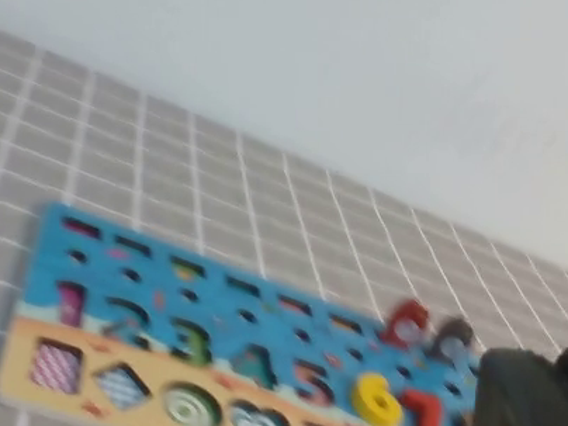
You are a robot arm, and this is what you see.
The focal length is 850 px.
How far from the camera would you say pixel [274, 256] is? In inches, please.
22.8 inches
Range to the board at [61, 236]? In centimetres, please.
46.8 centimetres
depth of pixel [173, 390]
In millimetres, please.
413 millimetres
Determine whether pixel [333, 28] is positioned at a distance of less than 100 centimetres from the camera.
yes
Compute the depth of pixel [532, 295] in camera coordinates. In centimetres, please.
73.9 centimetres
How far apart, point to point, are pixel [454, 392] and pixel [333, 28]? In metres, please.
0.330 metres
